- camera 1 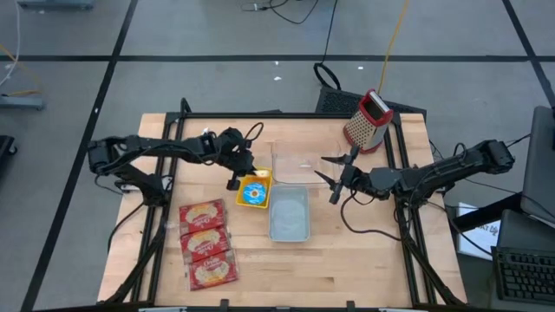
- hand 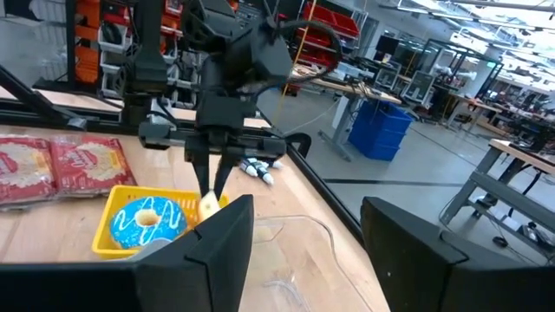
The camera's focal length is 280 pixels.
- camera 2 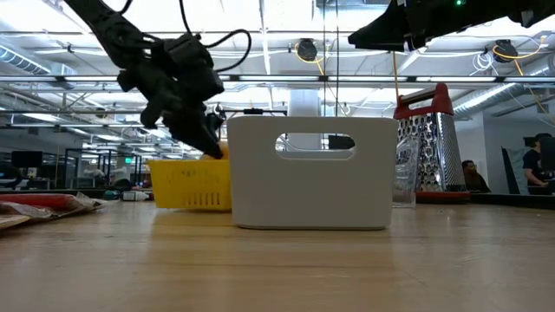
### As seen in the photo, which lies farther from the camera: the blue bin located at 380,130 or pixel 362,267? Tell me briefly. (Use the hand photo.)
the blue bin located at 380,130

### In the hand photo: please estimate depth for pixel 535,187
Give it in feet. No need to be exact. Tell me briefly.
I'd say 8 feet.

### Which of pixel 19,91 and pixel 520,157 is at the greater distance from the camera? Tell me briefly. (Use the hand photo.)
Pixel 520,157, it's more distant.

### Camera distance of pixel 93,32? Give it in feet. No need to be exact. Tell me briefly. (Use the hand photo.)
7 feet or so.

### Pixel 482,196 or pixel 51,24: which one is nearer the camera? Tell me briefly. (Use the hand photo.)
It looks like pixel 51,24 is nearer.

